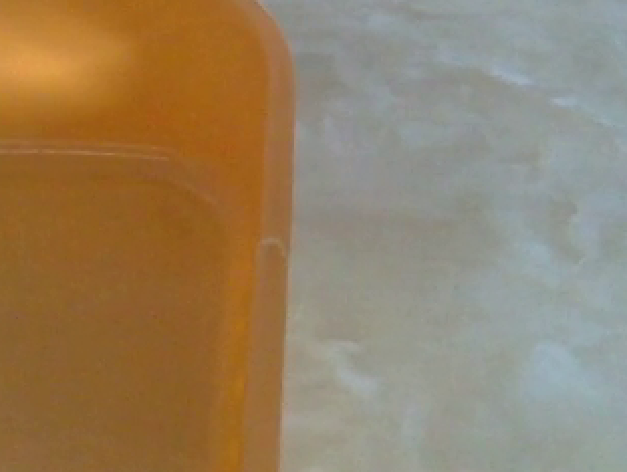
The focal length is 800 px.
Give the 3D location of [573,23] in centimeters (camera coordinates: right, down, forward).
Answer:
(9.2, -7.5, 27.7)

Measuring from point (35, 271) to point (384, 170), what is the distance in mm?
102

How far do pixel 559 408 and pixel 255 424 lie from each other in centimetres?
10.0

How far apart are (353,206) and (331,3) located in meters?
0.10

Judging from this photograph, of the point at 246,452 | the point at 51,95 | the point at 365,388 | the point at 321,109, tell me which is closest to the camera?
the point at 246,452

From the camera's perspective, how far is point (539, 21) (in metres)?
0.28

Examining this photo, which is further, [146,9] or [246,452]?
[146,9]

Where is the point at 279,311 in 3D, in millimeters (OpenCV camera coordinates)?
(-6, 12, 128)

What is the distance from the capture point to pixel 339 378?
0.19 meters

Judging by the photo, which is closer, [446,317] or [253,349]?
[253,349]

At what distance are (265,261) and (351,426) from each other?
69 mm

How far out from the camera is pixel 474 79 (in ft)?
0.85

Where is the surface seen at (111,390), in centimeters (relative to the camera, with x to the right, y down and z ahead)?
(-4.7, 3.5, 18.7)

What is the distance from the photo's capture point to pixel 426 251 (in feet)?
0.71

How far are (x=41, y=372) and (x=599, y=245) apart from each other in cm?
14.8

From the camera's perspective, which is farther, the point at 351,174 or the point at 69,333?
the point at 351,174

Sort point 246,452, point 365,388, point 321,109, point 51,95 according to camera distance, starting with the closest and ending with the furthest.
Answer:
point 246,452 < point 365,388 < point 51,95 < point 321,109

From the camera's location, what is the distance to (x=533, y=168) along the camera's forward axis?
0.773ft

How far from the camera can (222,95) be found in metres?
0.20

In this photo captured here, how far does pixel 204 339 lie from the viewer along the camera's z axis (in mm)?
194

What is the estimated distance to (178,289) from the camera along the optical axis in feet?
0.67

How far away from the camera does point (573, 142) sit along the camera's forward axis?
24.2 centimetres

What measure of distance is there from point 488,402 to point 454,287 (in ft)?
0.10
